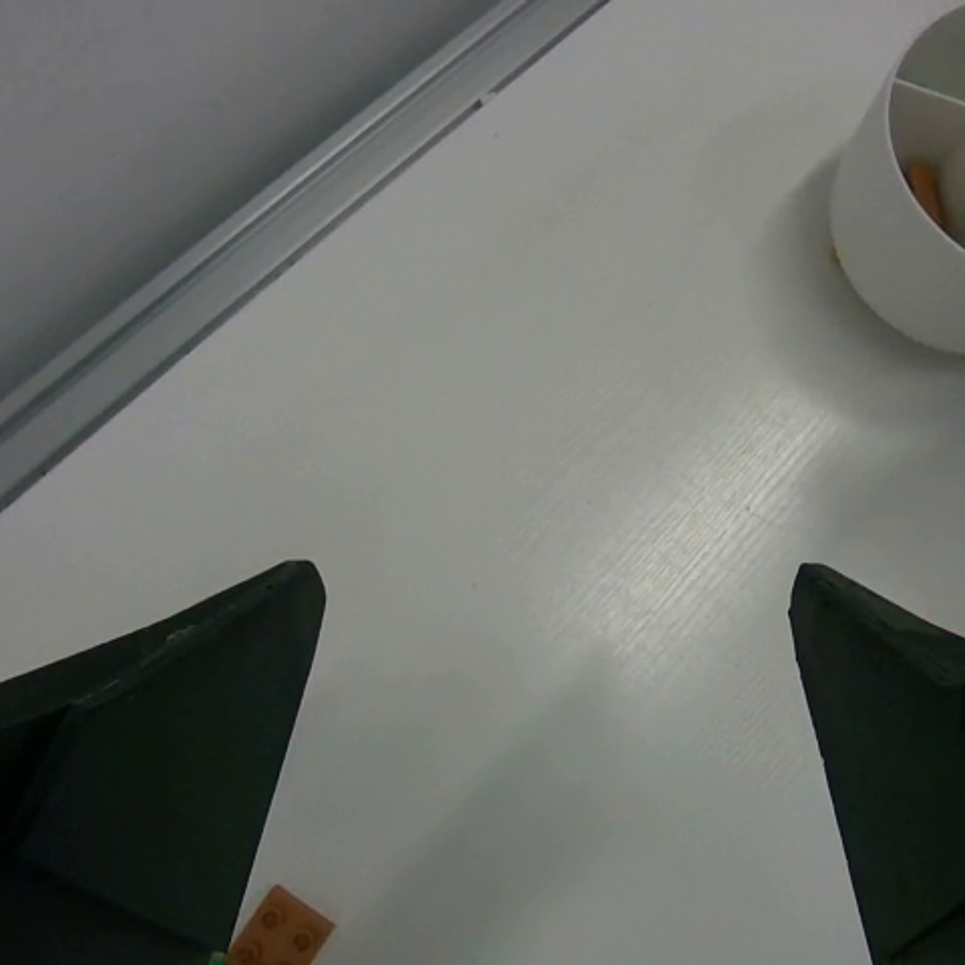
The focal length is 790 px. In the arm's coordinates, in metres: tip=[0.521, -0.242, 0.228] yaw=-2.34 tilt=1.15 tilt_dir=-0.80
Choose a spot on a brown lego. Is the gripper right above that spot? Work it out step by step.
Brown lego: pixel (284, 933)
Spot straight below the gripper: (548, 653)
Offset right in the picture ≈ -0.109 m
Offset up in the picture ≈ -0.116 m
Picture right, in the arm's axes = (cos(yaw), sin(yaw)) = (cos(-2.34), sin(-2.34)) = (-0.696, -0.718)
Picture up, in the arm's axes = (-sin(yaw), cos(yaw)) = (0.718, -0.696)
Move = offset right × picture right + offset up × picture up = -0.109 × (-0.696, -0.718) + (-0.116) × (0.718, -0.696) = (-0.007, 0.159) m
Goal = tip + move = (0.521, -0.242) + (-0.007, 0.159) = (0.514, -0.083) m
Length of the move = √((-0.007)² + 0.159²) = 0.159 m
Lined up (within 0.02 m)? 0.159 ≥ 0.02, so no
